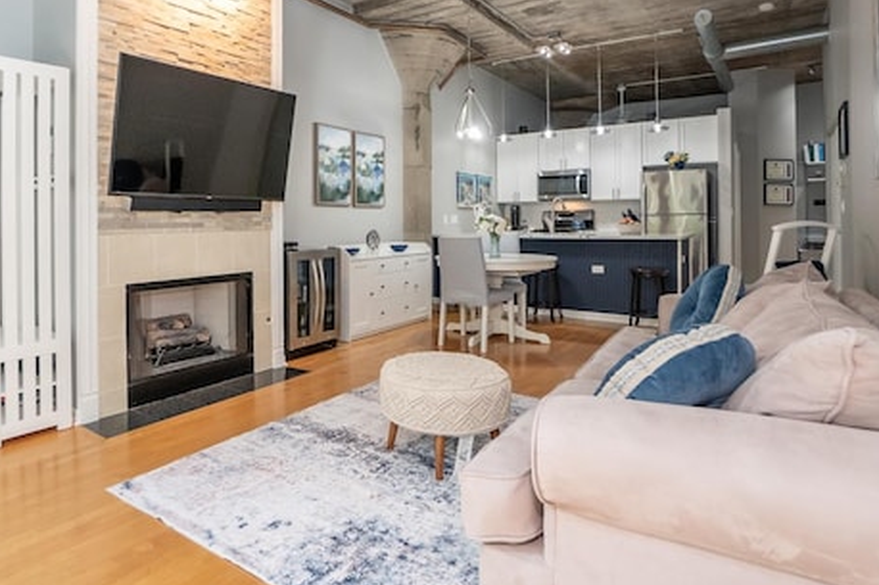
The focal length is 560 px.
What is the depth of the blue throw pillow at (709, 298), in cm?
248.8
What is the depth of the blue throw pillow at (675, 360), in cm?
134.8
